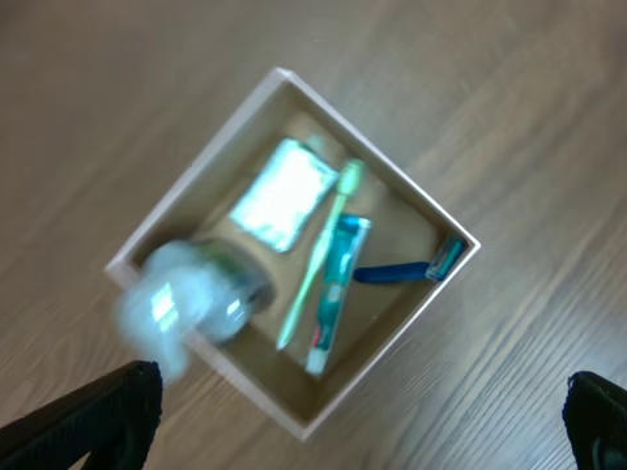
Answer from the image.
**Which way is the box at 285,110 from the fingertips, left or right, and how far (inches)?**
Left by 2.5 inches

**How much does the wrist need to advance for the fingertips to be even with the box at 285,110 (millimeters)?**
293 millimeters

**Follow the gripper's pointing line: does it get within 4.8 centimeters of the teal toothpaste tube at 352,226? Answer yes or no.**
No

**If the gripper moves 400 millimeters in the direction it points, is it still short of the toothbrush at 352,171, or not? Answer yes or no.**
No

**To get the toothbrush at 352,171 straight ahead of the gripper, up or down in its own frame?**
Down

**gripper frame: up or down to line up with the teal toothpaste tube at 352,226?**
Down

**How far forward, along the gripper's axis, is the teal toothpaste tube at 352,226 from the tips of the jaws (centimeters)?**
27.8 centimeters

